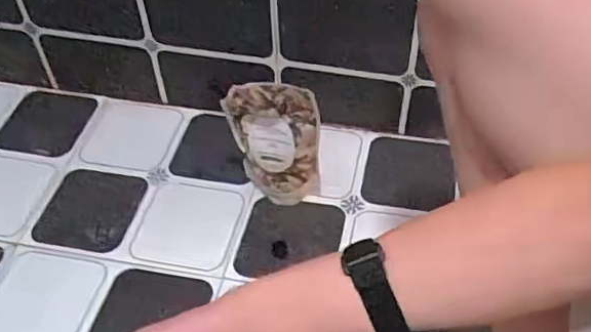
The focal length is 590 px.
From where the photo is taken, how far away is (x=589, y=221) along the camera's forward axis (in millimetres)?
327

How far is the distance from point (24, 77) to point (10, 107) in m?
0.055

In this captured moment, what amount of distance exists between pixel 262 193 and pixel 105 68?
13.79 inches

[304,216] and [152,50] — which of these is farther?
[152,50]

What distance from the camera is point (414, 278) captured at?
0.355 metres

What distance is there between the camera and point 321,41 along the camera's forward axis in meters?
0.839

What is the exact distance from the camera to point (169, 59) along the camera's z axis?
939mm

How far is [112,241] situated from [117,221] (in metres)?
0.030

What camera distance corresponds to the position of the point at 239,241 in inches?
32.03

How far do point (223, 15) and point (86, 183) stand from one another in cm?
32.1

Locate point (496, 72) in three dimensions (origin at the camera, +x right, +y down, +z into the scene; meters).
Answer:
(0.178, -0.083, 0.515)

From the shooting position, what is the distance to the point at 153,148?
937mm

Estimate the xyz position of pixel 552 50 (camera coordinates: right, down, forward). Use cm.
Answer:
(22.5, -10.1, 50.7)

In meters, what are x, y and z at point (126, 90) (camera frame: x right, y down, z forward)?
(-0.283, -0.127, 1.010)

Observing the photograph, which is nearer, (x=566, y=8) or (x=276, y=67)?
(x=566, y=8)

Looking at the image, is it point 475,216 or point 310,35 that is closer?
point 475,216

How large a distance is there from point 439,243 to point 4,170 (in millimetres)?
775

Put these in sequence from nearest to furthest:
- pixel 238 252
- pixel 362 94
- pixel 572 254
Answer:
pixel 572 254, pixel 238 252, pixel 362 94

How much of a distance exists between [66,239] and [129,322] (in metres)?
0.169

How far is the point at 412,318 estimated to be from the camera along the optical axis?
0.357 metres

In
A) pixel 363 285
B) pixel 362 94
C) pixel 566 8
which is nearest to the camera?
pixel 363 285

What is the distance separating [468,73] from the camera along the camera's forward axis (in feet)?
1.407

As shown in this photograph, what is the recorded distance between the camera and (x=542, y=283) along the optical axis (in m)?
0.335
